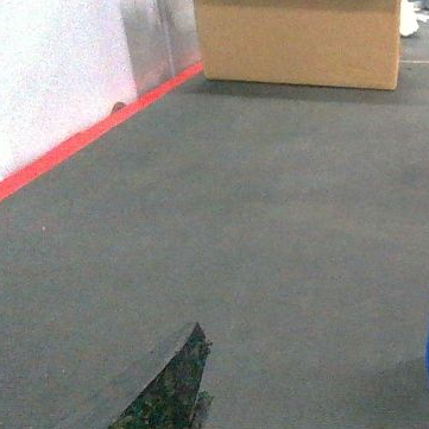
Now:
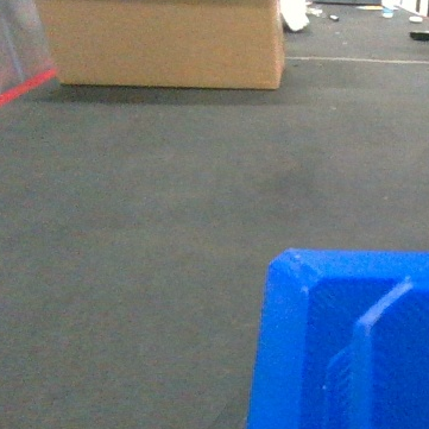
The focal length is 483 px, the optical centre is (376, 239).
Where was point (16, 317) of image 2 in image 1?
[200, 268]
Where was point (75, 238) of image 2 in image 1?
[237, 209]
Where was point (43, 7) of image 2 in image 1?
[200, 12]
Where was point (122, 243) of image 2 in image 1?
[276, 216]
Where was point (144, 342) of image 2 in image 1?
[306, 299]
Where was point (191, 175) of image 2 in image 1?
[327, 162]
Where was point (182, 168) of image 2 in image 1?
[318, 156]
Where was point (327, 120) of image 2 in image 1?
out of view
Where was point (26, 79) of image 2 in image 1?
[177, 73]
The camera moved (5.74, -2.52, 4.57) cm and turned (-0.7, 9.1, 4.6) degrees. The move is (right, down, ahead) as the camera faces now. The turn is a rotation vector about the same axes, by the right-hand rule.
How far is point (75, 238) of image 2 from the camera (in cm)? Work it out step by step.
In image 1: (237, 209)
Lens distortion: small
Corrected for the turn = (237, 209) rotated by (0.7, -9.1, -4.6) degrees = (147, 216)
Disparity in x = 147 − 75 = 72 px
Pixels from centre = 147 − 376 = -229 px
Depth = (focal length × move right − pixels from centre × move ahead) ÷ disparity = (483 × 5.74 − (-229) × 4.57) ÷ 72 = (2772.42 − (-1046.53)) ÷ 72 = 3818.95 ÷ 72 = 53.0 cm
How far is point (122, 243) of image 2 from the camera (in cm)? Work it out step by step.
In image 1: (276, 216)
Lens distortion: small
Corrected for the turn = (276, 216) rotated by (0.7, -9.1, -4.6) degrees = (191, 221)
Disparity in x = 191 − 122 = 69 px
Pixels from centre = 191 − 376 = -185 px
Depth = (focal length × move right − pixels from centre × move ahead) ÷ disparity = (483 × 5.74 − (-185) × 4.57) ÷ 69 = (2772.42 − (-845.45)) ÷ 69 = 3617.87 ÷ 69 = 52.4 cm
